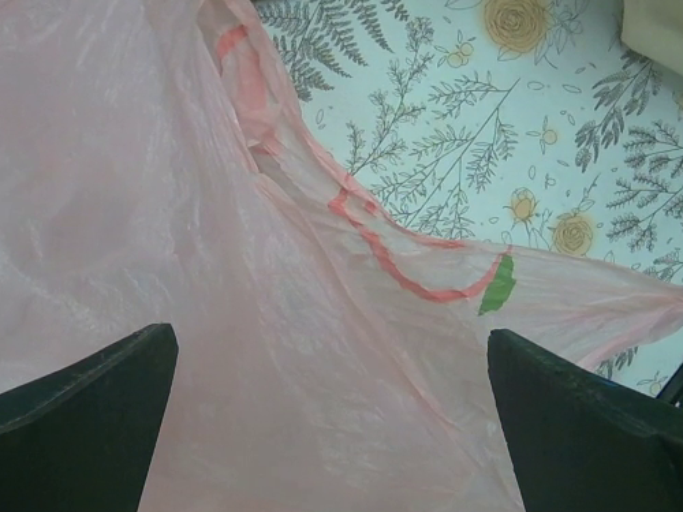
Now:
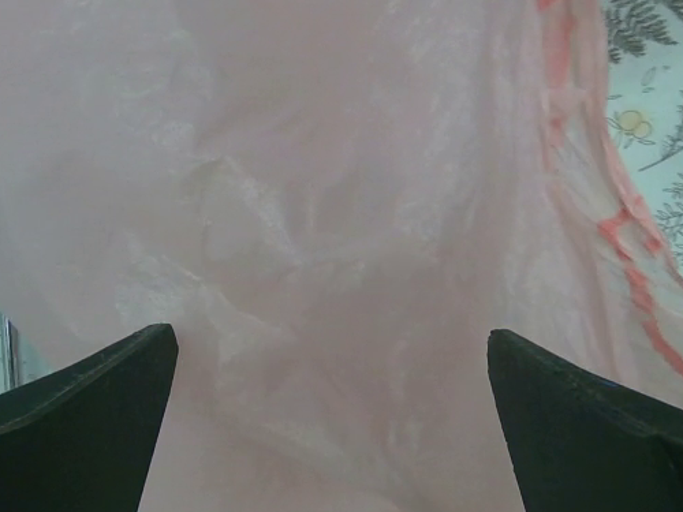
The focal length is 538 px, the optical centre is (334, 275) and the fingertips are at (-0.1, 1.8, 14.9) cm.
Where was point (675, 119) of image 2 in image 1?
[348, 146]
